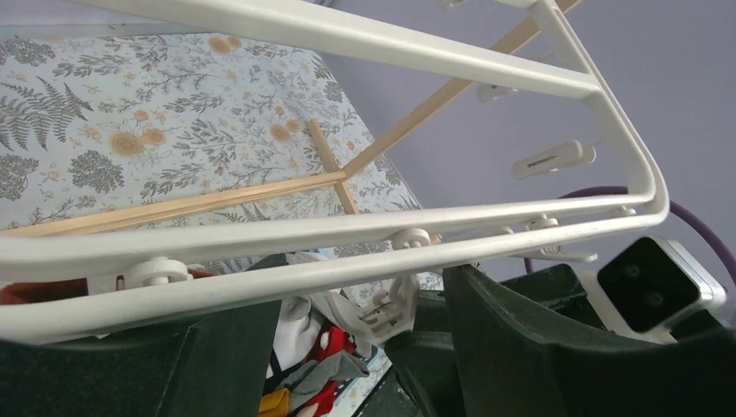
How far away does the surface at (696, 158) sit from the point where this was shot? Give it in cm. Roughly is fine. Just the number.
61
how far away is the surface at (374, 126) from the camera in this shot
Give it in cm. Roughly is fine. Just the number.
92
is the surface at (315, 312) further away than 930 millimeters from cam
nope
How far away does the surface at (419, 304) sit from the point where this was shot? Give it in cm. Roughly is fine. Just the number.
16
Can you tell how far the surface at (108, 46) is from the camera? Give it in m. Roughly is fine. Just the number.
0.57
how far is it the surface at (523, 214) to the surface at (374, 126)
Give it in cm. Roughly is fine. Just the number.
81
